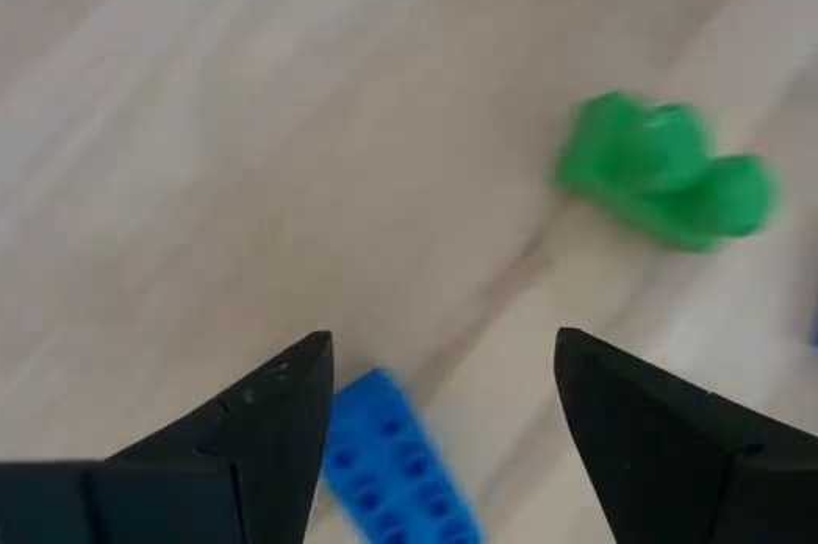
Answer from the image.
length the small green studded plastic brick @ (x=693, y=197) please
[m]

0.068

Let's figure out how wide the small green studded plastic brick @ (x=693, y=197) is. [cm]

4.3

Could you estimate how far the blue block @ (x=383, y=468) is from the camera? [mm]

151

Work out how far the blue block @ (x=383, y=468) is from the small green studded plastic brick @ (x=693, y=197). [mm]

130

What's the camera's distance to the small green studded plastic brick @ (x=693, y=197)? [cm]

16.3

